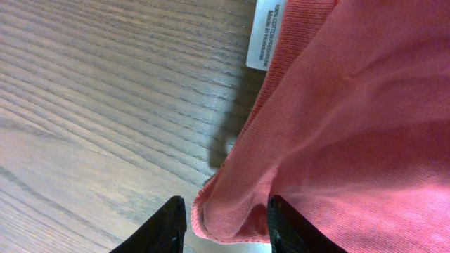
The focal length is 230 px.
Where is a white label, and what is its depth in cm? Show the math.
Location: (269, 11)
Edges: (252, 30), (278, 36)
Span in pixels = √((278 - 252)² + (36 - 30)²) = 27 px
Physical span ≈ 1.0 cm
Distance = focal length · physical span / span in pixels = 230 · 1.0 / 27 = 8.5 cm
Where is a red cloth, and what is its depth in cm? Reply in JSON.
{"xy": [341, 147], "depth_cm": 8.9}
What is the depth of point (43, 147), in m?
0.153
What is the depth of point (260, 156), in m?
0.096
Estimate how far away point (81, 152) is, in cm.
14.3
